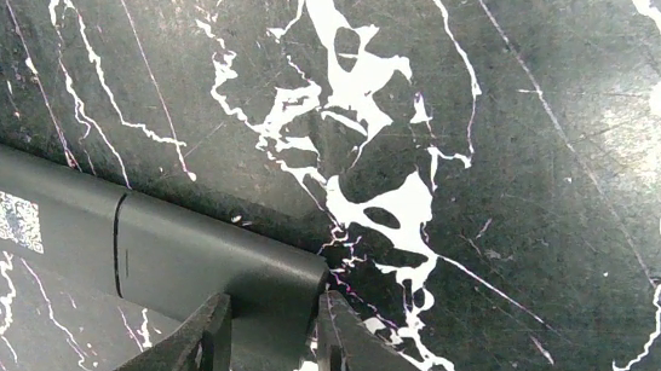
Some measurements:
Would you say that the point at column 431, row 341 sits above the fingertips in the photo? no
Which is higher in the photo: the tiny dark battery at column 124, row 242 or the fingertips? the tiny dark battery at column 124, row 242
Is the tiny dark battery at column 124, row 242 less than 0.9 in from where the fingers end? no
